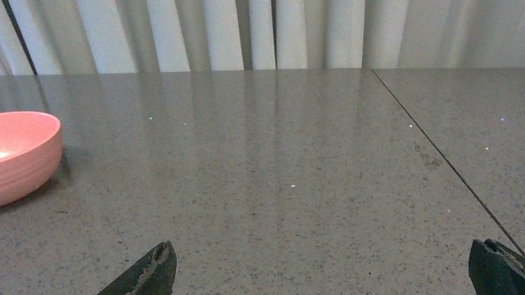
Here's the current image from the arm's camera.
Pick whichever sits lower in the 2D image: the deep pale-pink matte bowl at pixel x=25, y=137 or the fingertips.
the fingertips

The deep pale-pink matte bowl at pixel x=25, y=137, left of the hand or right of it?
left

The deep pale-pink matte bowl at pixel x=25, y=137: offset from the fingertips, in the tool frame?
left 292 millimetres; down 99 millimetres; forward 283 millimetres

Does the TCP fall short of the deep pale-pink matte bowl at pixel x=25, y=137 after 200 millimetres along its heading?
yes

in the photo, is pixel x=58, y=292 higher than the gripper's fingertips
no

